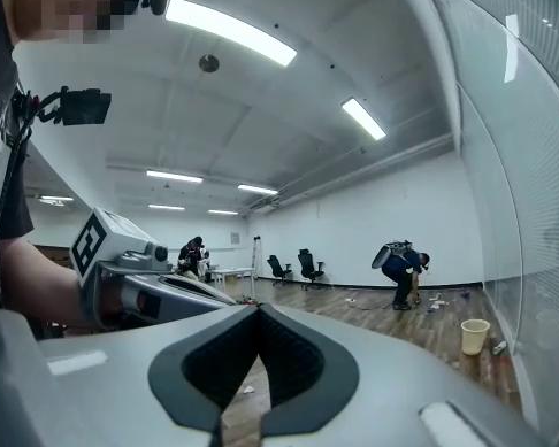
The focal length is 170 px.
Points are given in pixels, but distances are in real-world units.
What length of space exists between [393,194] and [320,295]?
9.419 feet

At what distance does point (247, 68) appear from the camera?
2001 millimetres

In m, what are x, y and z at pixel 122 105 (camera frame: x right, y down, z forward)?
(-2.634, -2.059, 1.930)

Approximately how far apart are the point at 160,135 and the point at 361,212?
4938mm

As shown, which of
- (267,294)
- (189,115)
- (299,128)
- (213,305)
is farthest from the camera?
(267,294)

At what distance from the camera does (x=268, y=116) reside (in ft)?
9.752

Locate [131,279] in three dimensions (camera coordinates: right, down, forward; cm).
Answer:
(-14.2, 5.6, 13.1)

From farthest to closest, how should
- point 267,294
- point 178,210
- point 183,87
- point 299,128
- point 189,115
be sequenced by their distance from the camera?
point 178,210 > point 267,294 > point 299,128 > point 189,115 > point 183,87

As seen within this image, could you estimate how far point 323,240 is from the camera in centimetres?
507.8

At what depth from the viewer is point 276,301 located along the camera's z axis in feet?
12.097

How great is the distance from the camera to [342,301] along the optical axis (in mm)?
3292

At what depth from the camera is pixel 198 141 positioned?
3286 mm

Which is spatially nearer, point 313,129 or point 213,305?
point 213,305

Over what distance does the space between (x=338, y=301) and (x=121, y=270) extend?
3818 mm

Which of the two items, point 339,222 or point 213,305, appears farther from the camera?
point 339,222

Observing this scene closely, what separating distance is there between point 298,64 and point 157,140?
121.16 inches

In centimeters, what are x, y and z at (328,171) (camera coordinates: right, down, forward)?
(135.2, -141.2, 463.2)

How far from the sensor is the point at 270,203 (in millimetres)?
6006

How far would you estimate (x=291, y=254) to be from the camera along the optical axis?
19.669ft

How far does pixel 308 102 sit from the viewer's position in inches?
107.90

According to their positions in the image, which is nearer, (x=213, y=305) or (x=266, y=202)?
(x=213, y=305)

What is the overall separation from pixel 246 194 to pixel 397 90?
16.875 feet

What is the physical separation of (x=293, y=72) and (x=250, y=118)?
116.7cm
